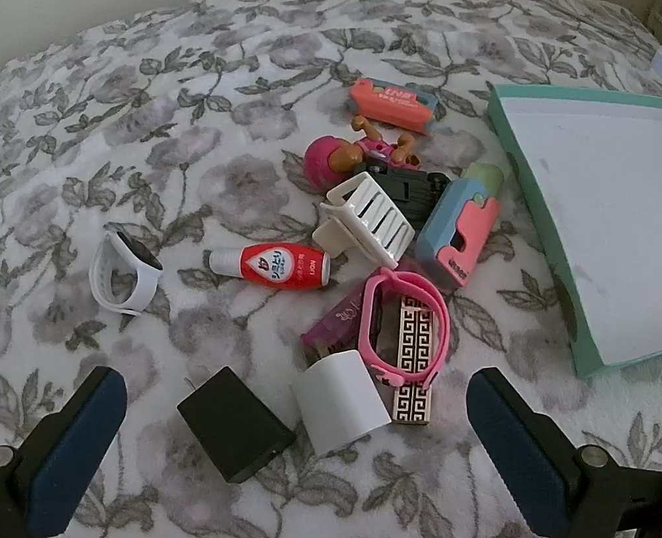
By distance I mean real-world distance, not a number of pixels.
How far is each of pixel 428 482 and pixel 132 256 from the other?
222 mm

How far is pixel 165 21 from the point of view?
43.9 cm

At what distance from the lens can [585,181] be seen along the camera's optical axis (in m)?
0.273

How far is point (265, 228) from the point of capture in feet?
0.898

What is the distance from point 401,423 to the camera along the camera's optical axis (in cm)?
20.8

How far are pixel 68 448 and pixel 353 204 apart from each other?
0.178 m

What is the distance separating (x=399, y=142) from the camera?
275 mm

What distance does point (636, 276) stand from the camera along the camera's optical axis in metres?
0.235

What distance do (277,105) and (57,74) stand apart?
36.6cm

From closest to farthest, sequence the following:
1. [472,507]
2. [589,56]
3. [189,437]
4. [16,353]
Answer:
[472,507] < [189,437] < [16,353] < [589,56]

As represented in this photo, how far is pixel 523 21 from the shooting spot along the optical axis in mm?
387

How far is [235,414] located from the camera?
192mm

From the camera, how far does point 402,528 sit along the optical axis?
0.599 feet

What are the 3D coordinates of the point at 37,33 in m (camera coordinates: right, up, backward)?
(-0.503, 0.413, -0.473)

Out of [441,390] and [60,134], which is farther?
[60,134]

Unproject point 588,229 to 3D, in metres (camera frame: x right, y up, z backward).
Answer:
(0.191, 0.027, -0.254)

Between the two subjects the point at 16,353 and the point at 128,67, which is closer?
the point at 16,353

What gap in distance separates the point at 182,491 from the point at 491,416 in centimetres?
18.4

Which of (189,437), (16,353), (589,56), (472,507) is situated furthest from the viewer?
(589,56)

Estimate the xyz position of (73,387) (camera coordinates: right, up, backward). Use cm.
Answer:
(-17.3, -8.3, -22.6)

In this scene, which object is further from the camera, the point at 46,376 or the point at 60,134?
the point at 60,134

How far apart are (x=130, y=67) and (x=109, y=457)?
421 mm
